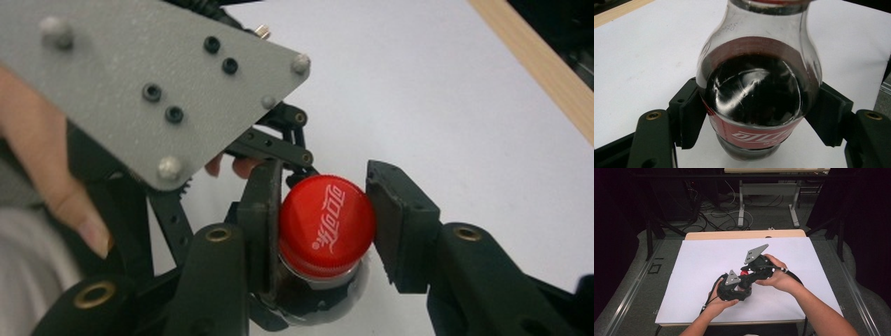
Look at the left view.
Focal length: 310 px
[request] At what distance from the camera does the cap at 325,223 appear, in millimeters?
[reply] I'd say 86 mm.
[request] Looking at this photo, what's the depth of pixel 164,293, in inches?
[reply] Maybe 2.6 in.
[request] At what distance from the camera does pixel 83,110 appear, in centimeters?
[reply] Approximately 7.1 cm.
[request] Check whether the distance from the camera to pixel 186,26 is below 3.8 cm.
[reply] No.
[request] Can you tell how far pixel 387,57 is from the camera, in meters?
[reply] Somewhere near 0.401 m.
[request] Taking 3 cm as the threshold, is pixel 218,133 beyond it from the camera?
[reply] Yes.
